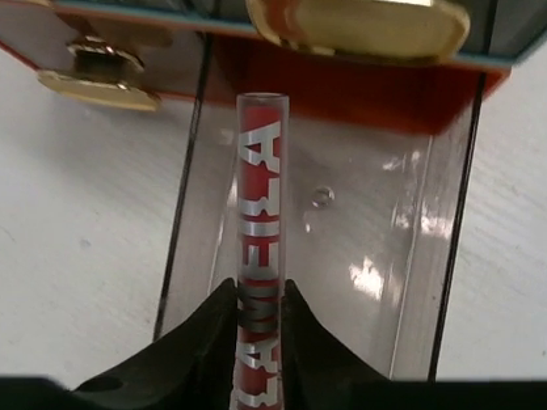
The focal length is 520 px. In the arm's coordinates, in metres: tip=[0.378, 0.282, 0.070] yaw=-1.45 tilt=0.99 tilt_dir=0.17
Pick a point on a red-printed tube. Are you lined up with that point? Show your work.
Red-printed tube: pixel (257, 202)
Where the gripper would land if it went straight down: (258, 292)
Error right in the picture: about 0.003 m
Error up in the picture: about 0.023 m
Picture right, in the arm's axes = (cos(yaw), sin(yaw)) = (cos(-1.45), sin(-1.45)) = (0.121, -0.993)
Picture up, in the arm's axes = (-sin(yaw), cos(yaw)) = (0.993, 0.121)
Move = error right * picture right + error up * picture up = 0.003 * (0.121, -0.993) + 0.023 * (0.993, 0.121) = (0.023, 0.000) m
New position = tip + move = (0.378, 0.282) + (0.023, 0.000) = (0.401, 0.282) m
Length of the move = sqrt(0.023^2 + 0.000^2) = 0.023 m
Lined up (within 0.02 m)? 0.023 >= 0.02, so no
